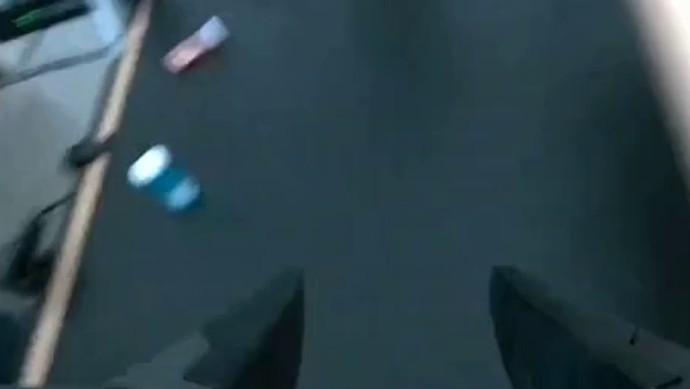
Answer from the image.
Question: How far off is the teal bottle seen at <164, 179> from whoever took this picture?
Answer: Approximately 43.4 centimetres.

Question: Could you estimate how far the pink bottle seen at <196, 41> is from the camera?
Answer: That's 58.3 centimetres.

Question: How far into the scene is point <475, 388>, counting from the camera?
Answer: Roughly 31.7 centimetres.

